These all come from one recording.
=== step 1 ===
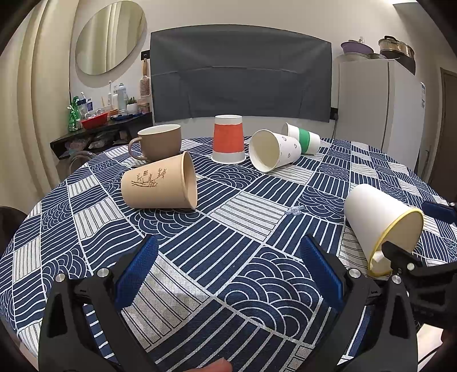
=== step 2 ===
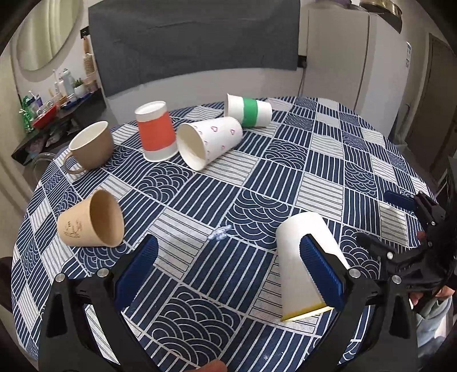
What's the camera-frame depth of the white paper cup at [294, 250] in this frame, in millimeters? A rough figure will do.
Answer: 136 mm
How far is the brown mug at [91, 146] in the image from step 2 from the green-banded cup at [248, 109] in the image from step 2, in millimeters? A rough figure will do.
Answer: 305 mm
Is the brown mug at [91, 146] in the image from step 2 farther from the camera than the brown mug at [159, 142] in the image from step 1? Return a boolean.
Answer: False
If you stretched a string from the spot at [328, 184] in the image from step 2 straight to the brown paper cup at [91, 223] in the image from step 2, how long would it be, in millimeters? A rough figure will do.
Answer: 322 mm
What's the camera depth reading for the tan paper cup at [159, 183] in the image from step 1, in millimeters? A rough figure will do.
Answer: 180 mm
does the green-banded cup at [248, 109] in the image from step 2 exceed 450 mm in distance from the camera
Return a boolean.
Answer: False
